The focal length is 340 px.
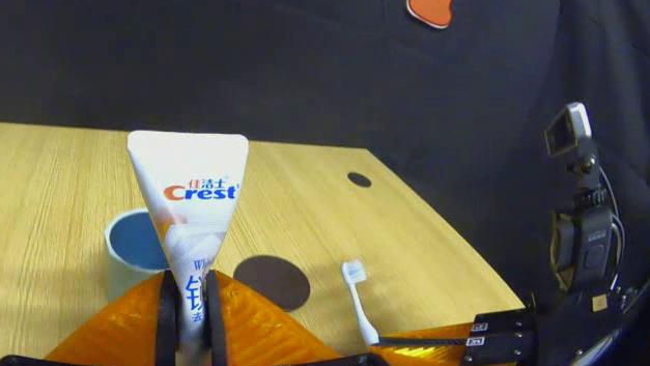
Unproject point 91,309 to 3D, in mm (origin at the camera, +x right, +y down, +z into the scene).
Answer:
(-201, 147, 236)

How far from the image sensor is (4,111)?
361 millimetres

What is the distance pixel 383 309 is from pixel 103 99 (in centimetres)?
58.1

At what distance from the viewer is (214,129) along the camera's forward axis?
60.6 cm

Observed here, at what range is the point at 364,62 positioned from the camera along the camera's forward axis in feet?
2.226

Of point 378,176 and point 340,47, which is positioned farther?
point 378,176

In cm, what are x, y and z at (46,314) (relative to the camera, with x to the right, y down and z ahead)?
(-23.0, 15.2, 20.1)

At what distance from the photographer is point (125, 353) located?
7.1 cm

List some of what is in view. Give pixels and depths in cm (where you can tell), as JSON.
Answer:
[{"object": "dark round coaster", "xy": [276, 281], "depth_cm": 38.3}, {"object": "white toothbrush", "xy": [359, 300]}, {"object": "toothpaste tube", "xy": [191, 201], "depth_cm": 11.1}, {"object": "blue-grey cup", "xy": [131, 245], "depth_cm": 25.7}]

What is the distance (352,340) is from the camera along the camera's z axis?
0.349 metres

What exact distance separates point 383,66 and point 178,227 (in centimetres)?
70.4

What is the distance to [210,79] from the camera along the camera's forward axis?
53.5cm

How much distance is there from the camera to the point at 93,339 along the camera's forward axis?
7.3cm

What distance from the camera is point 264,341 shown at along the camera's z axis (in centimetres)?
9.3

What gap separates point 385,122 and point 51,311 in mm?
805

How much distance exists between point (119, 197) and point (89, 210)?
54 millimetres

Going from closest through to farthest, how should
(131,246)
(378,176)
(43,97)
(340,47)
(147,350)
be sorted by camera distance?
(147,350) → (131,246) → (43,97) → (340,47) → (378,176)

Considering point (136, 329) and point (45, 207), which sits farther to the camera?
point (45, 207)
